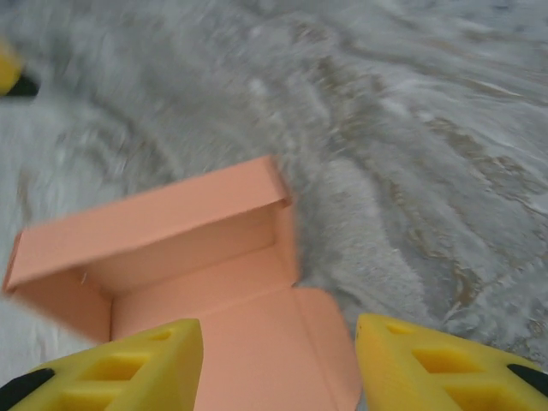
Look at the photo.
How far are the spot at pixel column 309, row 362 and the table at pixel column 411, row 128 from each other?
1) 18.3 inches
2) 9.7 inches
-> 2) 9.7 inches
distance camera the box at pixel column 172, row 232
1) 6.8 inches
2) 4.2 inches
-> 1) 6.8 inches
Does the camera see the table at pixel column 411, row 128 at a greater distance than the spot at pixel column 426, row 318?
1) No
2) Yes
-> 2) Yes
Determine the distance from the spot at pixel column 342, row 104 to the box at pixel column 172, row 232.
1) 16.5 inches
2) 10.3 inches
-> 2) 10.3 inches
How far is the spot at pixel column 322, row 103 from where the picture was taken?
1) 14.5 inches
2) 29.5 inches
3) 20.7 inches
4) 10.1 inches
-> 1) 14.5 inches
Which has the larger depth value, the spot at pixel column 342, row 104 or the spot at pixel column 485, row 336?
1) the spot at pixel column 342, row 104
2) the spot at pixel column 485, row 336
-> 1) the spot at pixel column 342, row 104
